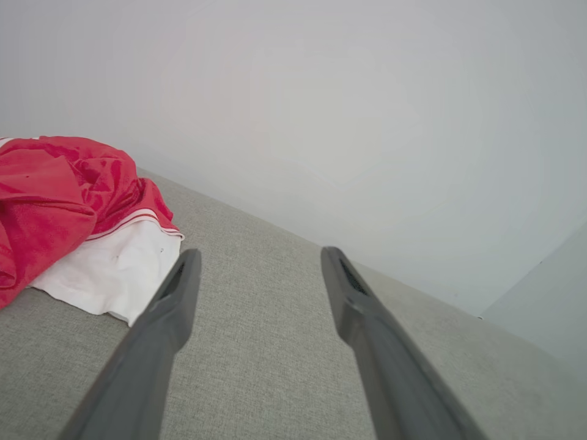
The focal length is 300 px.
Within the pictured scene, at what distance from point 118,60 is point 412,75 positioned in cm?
51.2

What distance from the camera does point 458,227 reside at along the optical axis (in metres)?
0.695

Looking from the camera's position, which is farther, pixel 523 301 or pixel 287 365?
pixel 523 301

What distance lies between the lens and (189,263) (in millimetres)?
91

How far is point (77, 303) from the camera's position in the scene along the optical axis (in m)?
0.212

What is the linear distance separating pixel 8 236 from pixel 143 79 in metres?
0.406

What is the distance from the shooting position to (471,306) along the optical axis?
814 millimetres

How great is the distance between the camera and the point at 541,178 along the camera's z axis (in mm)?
655

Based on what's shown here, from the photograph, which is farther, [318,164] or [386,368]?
[318,164]

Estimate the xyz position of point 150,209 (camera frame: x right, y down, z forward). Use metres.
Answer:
(-0.145, -0.010, 0.291)

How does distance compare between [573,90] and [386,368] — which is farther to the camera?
[573,90]

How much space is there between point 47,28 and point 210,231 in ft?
1.535

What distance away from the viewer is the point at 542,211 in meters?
0.695

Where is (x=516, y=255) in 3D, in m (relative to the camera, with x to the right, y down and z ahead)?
(0.524, 0.083, 0.747)

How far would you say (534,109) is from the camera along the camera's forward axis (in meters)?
0.584

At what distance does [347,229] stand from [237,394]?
0.488m

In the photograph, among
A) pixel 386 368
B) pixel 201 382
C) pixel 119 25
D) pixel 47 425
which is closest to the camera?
pixel 386 368

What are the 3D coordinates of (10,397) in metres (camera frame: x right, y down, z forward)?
(-0.167, 0.106, 0.156)

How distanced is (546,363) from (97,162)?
0.737 m

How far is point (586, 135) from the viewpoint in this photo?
0.618 meters

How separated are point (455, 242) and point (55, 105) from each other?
34.48 inches

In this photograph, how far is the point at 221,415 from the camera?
20.5cm

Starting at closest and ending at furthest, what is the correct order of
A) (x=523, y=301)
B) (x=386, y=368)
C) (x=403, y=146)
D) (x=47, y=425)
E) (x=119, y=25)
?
(x=386, y=368) < (x=47, y=425) < (x=119, y=25) < (x=403, y=146) < (x=523, y=301)
